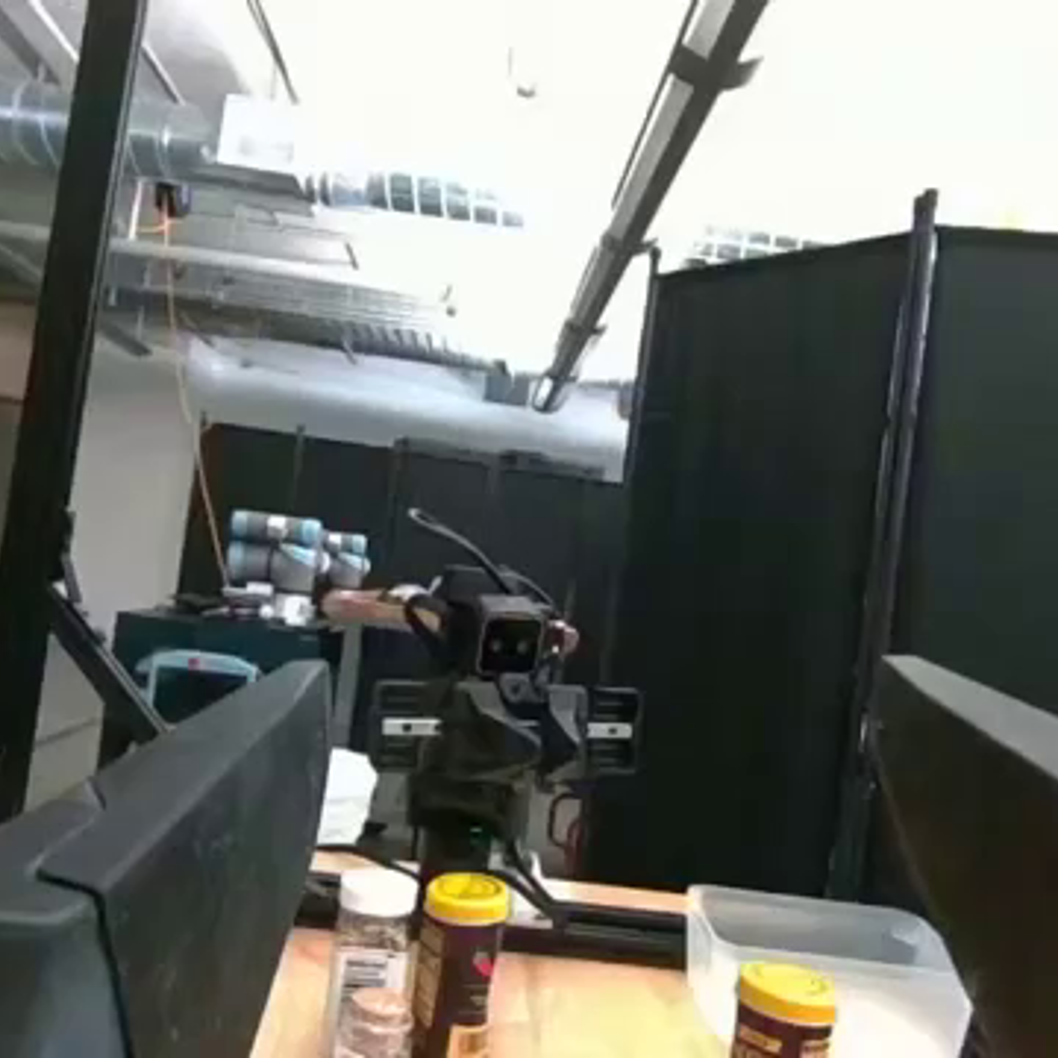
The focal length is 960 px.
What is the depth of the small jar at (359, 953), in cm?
53.9
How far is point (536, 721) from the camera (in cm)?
60.7
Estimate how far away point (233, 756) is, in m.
0.080
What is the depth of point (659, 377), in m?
1.783
